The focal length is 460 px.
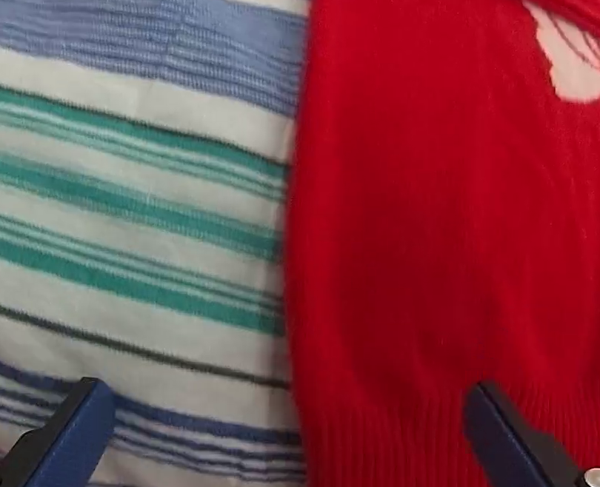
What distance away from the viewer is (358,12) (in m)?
0.170

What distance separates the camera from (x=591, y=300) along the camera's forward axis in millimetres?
154

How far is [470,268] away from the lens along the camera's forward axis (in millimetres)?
144

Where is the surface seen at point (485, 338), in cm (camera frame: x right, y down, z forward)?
(6.1, 3.1, 13.9)

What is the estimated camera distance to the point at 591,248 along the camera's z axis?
6.35 inches

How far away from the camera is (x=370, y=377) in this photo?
0.420ft

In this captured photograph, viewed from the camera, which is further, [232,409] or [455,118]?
[455,118]

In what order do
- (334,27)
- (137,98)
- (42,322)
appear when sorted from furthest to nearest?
(334,27), (137,98), (42,322)

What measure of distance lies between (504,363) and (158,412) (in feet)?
0.364

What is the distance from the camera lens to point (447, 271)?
0.142 m

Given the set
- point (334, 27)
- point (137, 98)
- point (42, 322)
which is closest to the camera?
point (42, 322)

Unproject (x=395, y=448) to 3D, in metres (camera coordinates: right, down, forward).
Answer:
(0.029, 0.060, 0.123)

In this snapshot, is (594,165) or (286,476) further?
(594,165)

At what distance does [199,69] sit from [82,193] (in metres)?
0.058

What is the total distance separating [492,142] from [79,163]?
14.6cm

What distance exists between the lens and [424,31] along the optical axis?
0.583 feet

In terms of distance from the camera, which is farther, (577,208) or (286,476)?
(577,208)

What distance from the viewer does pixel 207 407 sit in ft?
0.394

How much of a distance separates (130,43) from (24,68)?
1.51 inches

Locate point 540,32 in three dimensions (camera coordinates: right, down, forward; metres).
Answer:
(0.134, -0.118, 0.210)

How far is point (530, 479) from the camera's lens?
73 millimetres

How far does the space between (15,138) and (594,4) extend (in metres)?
0.334
